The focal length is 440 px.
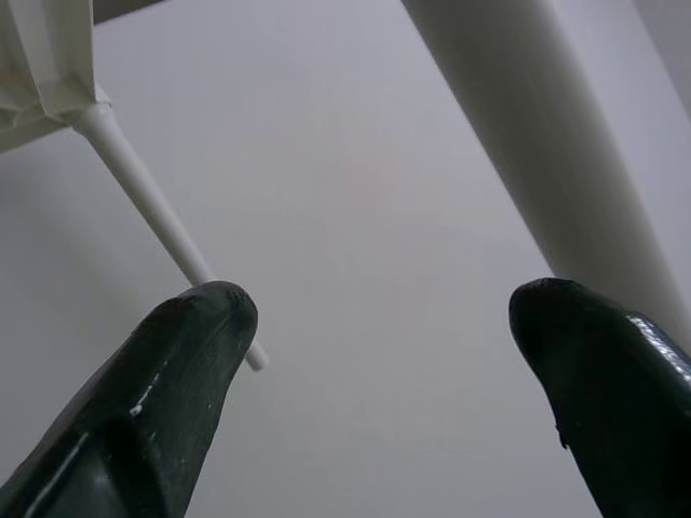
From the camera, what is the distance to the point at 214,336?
0.078 meters

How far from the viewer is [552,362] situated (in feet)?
0.284

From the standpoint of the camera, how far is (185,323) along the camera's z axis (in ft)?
0.234

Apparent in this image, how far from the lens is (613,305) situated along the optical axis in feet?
0.217

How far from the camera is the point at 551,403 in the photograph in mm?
88

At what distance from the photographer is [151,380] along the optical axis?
0.201ft

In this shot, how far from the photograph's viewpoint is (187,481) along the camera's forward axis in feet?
0.231

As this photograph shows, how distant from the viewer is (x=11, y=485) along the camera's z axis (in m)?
0.054

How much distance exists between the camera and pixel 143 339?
6.7cm
